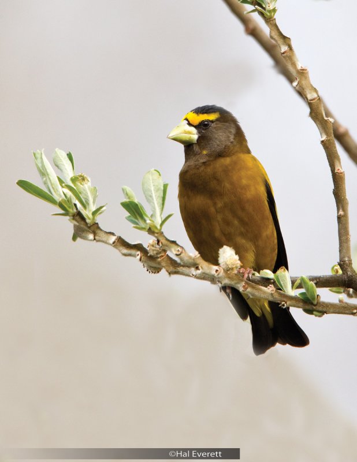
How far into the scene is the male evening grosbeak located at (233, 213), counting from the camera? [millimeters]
524
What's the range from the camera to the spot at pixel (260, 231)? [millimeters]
534
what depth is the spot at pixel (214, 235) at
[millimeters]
530
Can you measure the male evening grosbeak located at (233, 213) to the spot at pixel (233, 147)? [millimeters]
54
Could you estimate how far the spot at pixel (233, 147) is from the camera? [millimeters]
554
